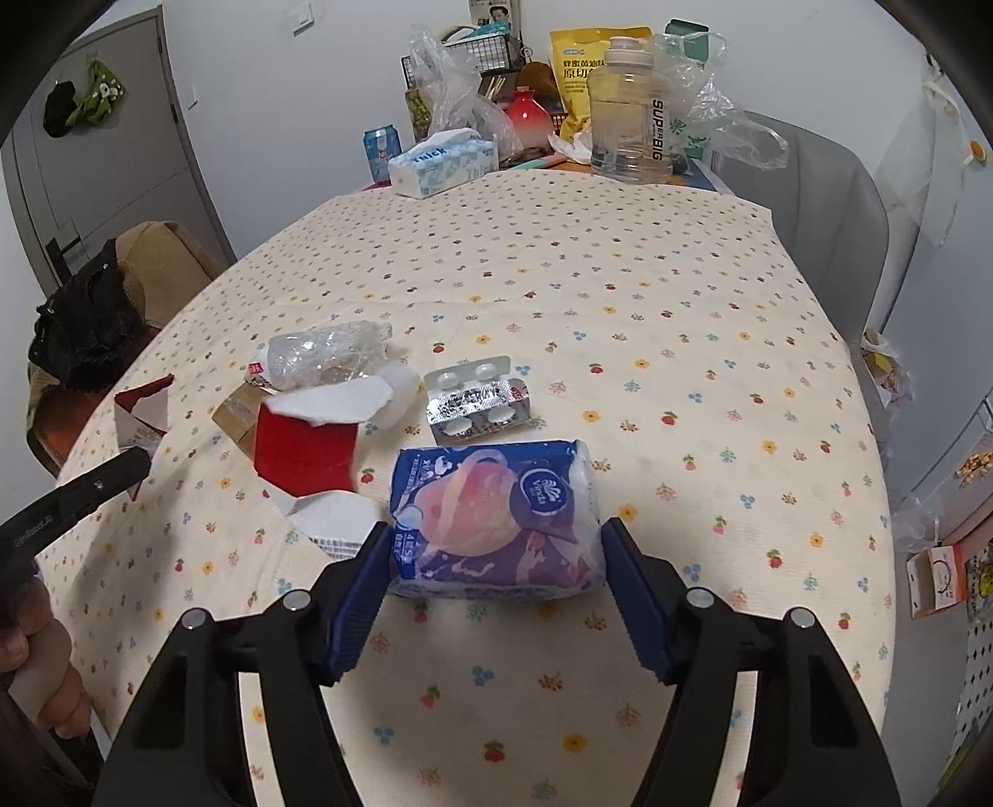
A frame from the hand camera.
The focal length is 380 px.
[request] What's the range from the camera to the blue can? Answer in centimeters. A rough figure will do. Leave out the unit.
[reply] 53
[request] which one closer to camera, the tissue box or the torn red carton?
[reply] torn red carton
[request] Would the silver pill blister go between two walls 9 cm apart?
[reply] Yes
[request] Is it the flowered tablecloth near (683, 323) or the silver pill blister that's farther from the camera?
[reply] flowered tablecloth
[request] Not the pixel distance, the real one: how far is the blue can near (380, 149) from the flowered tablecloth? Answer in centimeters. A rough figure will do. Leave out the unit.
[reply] 63
